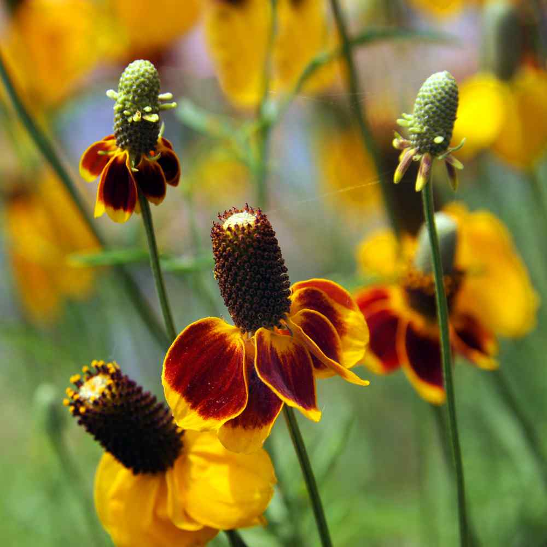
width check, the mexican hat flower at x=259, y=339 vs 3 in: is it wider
no
